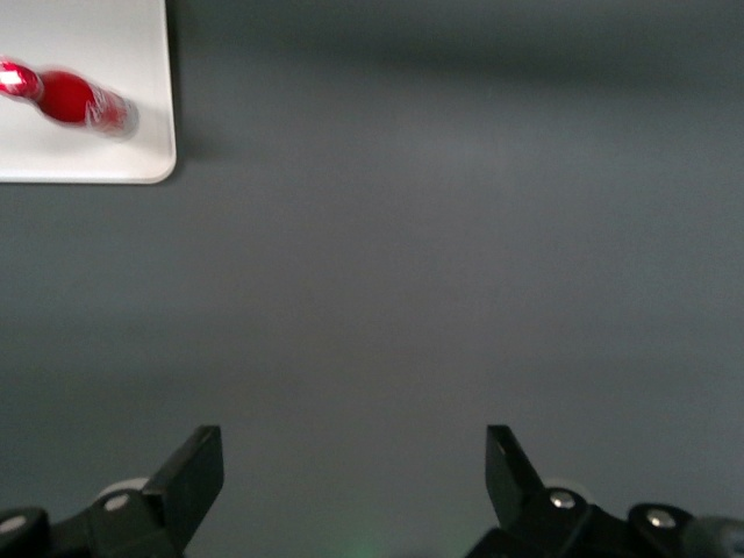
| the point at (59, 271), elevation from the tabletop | 0 millimeters |
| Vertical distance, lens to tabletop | 589 millimeters |
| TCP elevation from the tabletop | 447 millimeters |
